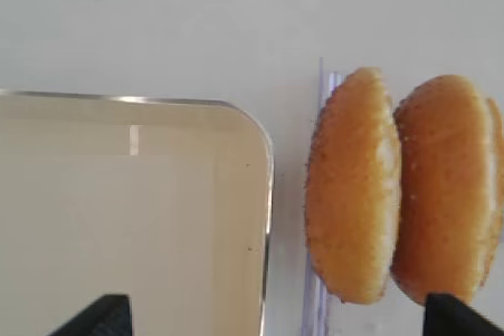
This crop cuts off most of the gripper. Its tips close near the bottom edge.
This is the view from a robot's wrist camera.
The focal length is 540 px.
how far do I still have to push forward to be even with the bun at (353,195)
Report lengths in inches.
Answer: That'd be 2.4 in.
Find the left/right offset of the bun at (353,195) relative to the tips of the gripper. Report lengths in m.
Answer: 0.025 m to the right, roughly.
